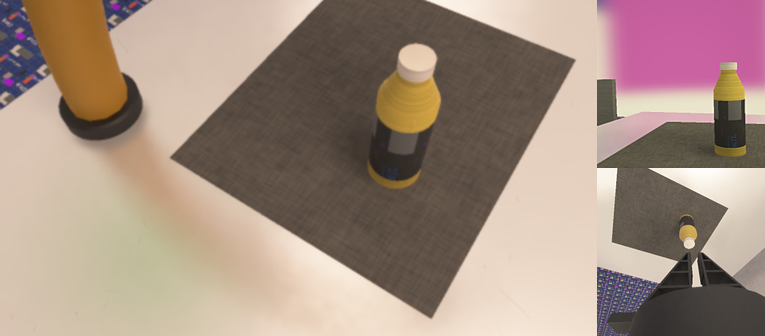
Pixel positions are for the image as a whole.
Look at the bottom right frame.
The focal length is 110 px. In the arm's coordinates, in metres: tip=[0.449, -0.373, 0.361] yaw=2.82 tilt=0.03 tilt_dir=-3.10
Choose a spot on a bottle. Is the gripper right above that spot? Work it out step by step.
Bottle: at (687, 231)
Going straight down, the gripper lands at: (684, 196)
Gap right in the picture ≈ 0.003 m
Gap up in the picture ≈ -0.067 m
Picture right, in the arm's axes = (cos(yaw), sin(yaw)) = (cos(2.82), sin(2.82)) = (-0.949, 0.316)
Picture up, in the arm's axes = (-sin(yaw), cos(yaw)) = (-0.316, -0.949)
Move = gap right × picture right + gap up × picture up = 0.003 × (-0.949, 0.316) + (-0.067) × (-0.316, -0.949) = (0.018, 0.065) m
Goal = tip + move = (0.449, -0.373) + (0.018, 0.065) = (0.467, -0.308) m
Length of the move = √(0.018² + 0.065²) = 0.067 m
Lined up (within 0.02 m)? 0.067 ≥ 0.02, so no
